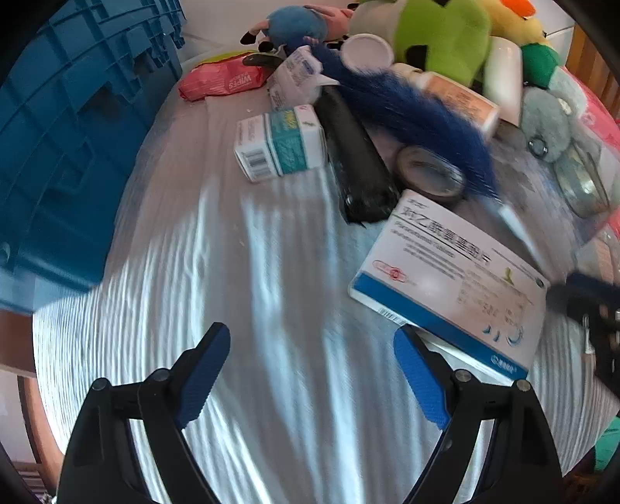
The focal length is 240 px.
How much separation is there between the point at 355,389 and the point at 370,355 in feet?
0.069

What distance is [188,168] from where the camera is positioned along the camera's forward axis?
20.0cm

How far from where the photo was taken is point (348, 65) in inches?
6.40

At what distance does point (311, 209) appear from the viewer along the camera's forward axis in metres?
0.161

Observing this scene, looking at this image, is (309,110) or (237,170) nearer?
(309,110)

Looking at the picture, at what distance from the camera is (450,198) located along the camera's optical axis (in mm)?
142

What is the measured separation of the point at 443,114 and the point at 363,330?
16.1cm

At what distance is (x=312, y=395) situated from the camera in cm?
11.7

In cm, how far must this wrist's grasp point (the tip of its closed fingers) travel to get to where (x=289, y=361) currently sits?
2.5

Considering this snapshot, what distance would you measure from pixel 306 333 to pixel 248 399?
0.053 metres

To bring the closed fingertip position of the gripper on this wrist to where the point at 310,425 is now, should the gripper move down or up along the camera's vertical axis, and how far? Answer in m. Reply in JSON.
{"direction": "down", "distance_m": 0.056}

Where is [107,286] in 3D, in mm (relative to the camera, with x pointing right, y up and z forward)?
(-191, -23, 163)

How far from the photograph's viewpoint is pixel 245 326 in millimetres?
136

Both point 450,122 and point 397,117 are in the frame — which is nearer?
point 450,122

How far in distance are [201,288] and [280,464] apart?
0.124m

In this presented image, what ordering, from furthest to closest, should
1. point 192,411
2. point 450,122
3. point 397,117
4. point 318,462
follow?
1. point 397,117
2. point 450,122
3. point 318,462
4. point 192,411

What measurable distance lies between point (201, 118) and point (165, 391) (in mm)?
299

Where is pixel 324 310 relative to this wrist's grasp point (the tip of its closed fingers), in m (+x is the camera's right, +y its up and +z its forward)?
(0.008, 0.007, 0.004)

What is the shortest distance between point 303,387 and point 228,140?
0.224 meters

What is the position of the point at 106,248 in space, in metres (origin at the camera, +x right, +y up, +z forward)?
(-0.202, 0.013, 0.172)

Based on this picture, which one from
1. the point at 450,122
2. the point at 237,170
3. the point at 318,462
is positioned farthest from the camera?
the point at 237,170

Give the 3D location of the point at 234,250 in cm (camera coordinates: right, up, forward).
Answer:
(-5.2, 0.8, 15.7)

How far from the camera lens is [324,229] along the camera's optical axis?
0.155 m

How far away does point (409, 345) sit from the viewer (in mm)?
92

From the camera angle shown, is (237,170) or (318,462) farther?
(237,170)

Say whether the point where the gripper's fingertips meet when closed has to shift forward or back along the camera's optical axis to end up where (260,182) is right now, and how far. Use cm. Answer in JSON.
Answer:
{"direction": "forward", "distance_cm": 4.7}

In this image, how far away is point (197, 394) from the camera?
72 mm
